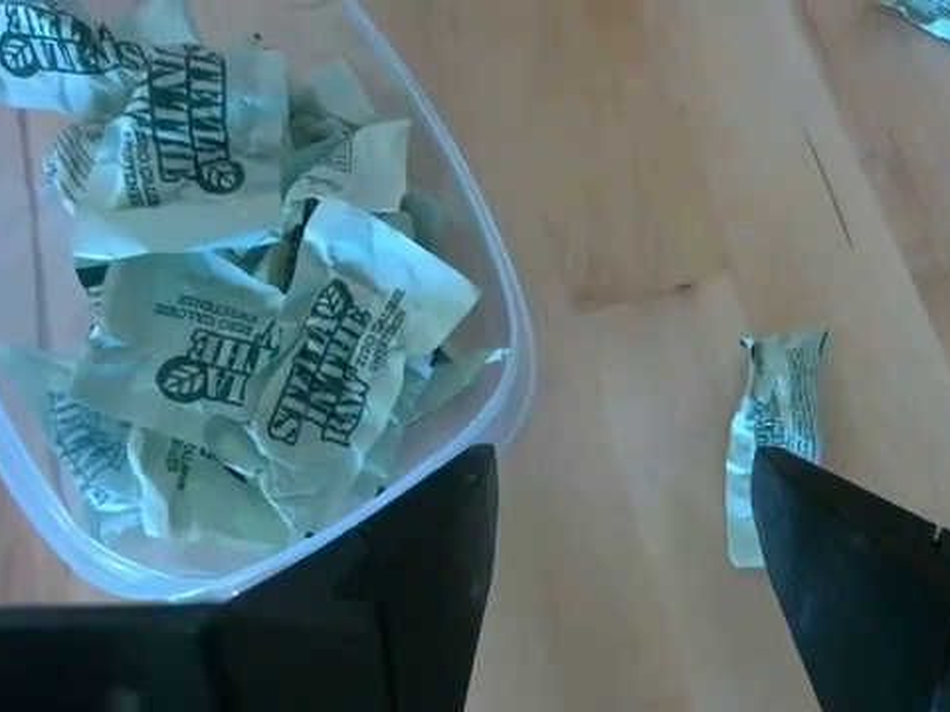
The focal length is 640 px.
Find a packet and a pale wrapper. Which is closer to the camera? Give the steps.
Packet: at (776, 414), depth ≈ 15.0 cm
Pale wrapper: at (380, 299), depth ≈ 12.1 cm
Compare the depths: 12.1 < 15.0
Closer: pale wrapper
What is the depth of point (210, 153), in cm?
11.9
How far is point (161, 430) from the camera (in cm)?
11.5
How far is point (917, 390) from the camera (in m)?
0.161
